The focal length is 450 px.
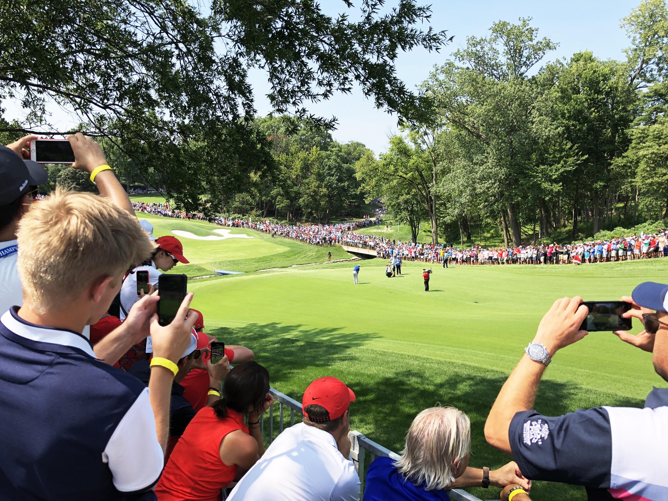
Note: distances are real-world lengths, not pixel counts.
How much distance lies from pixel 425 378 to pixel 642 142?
1709 inches

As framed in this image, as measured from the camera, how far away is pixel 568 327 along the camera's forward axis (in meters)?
2.10

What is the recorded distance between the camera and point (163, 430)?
1920mm

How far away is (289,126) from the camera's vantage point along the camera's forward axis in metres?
7.16

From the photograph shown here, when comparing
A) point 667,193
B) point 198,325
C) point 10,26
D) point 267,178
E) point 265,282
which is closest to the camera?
point 198,325

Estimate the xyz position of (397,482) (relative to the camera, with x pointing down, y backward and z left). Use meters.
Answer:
(1.25, -2.44, -0.34)

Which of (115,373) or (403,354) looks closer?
(115,373)

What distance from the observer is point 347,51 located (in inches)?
244

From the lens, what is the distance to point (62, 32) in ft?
24.8

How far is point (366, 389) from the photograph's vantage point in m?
7.03

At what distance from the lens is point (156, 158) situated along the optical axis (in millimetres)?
8805

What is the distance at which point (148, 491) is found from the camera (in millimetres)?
1544

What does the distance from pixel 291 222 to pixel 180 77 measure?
72136 millimetres

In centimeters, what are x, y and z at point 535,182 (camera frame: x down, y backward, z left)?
(-638, -4269, -1899)

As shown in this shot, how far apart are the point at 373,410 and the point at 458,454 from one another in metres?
3.91

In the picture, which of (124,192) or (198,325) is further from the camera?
(198,325)

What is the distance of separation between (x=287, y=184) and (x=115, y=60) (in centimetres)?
371

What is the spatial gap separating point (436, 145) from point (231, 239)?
25085 mm

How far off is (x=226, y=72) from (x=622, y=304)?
727cm

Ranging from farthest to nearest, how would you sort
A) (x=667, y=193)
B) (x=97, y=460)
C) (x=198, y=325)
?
(x=667, y=193) → (x=198, y=325) → (x=97, y=460)

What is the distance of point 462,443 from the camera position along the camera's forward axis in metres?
2.44

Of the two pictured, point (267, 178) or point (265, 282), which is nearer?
point (267, 178)

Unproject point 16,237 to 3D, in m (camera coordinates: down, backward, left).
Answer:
(-0.06, -2.30, 1.61)
